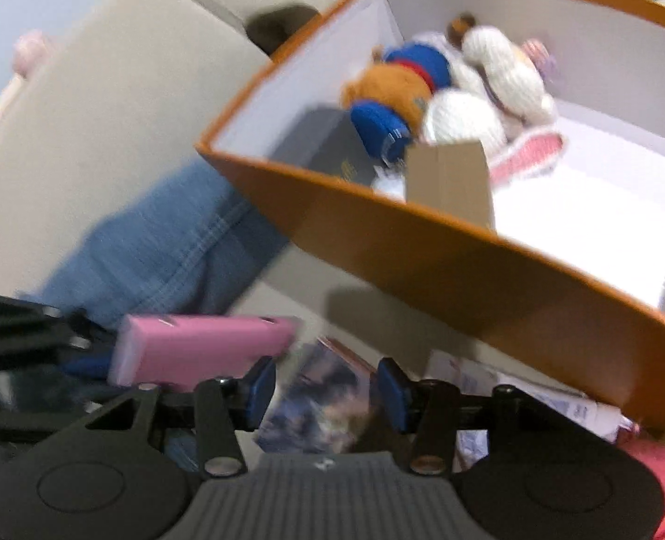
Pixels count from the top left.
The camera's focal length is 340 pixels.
Question: Find the depth of the knitted cream rabbit seen at (x=487, y=94). Answer in centimetres. Number only.
Answer: 19.3

Question: What is the depth value of the small brown carton seen at (x=449, y=178) (centimetres)? Number only.
Answer: 16.7

Question: What's the range from the camera to the dark flat box seen at (x=328, y=150) (centimetres)? Number only.
Answer: 20.4

